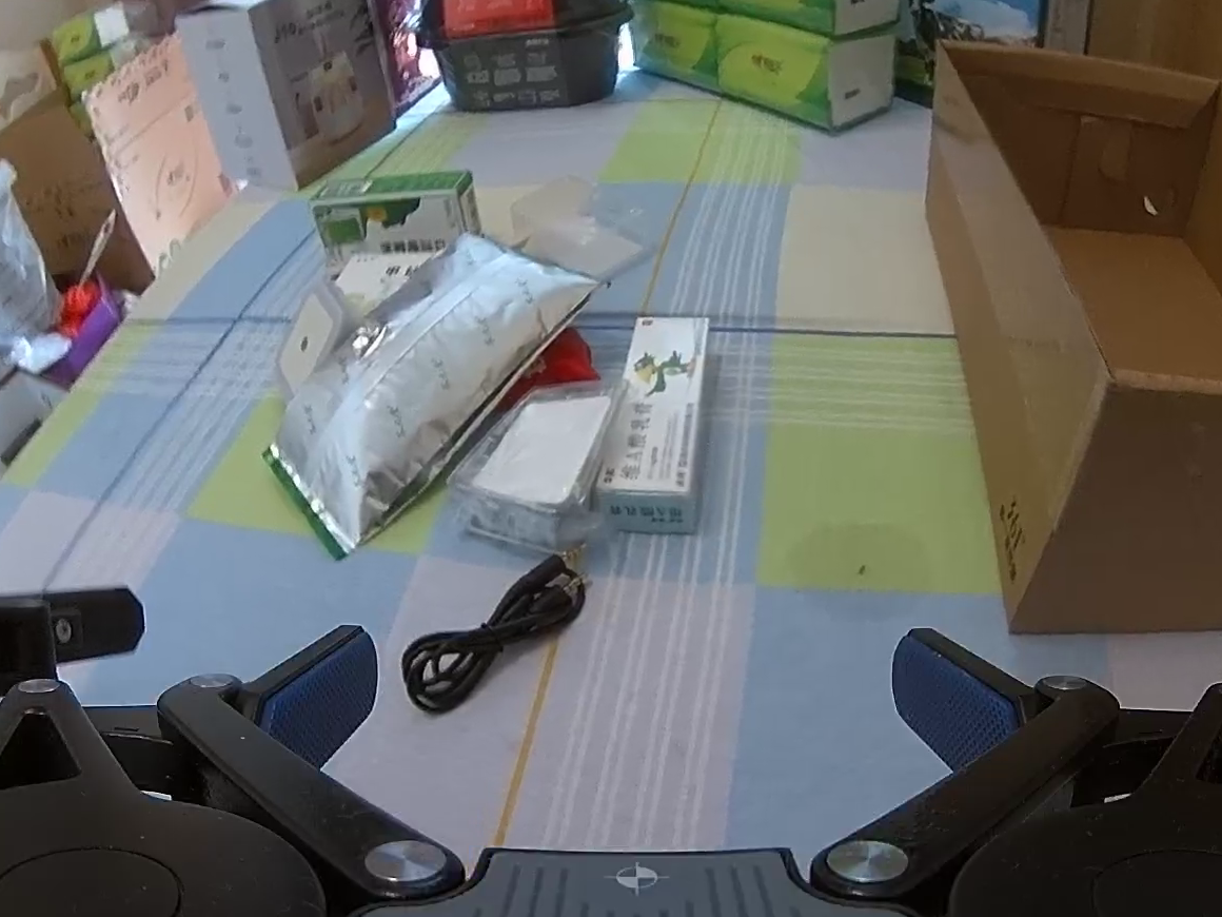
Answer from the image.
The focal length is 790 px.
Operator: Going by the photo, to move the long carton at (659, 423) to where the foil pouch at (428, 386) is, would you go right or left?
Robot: Left.
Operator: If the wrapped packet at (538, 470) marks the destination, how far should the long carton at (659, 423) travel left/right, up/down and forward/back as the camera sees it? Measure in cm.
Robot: Left 5.1 cm, down 2.0 cm and back 2.8 cm.
